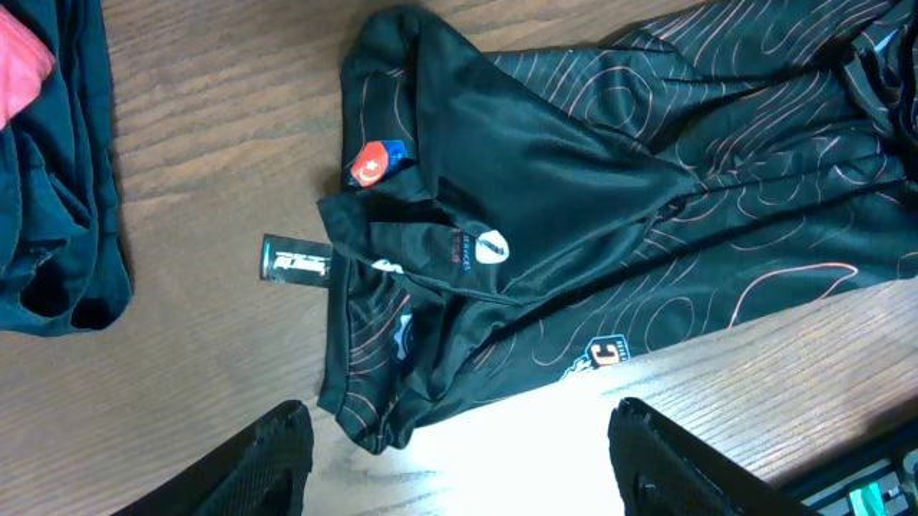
Operator: How much space is there between your fingertips and the small dark tag at pixel (294,258)?
Robot: About 248 millimeters.
Operator: For alignment with the black fabric at pixel (65,285), would you move the gripper left or right?
Robot: The black fabric at pixel (65,285)? left.
Operator: Moving forward 400 millimeters along where it's aimed, does the hand stay short of the black fabric at pixel (65,285)?
Robot: no
